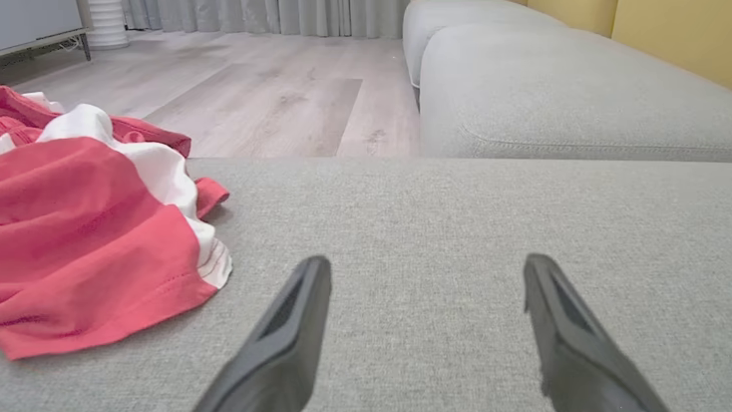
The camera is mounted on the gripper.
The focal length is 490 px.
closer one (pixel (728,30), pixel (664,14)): pixel (728,30)
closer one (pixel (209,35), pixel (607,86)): pixel (607,86)
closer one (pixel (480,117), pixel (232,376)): pixel (232,376)
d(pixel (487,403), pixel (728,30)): 110 cm
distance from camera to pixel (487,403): 19 cm
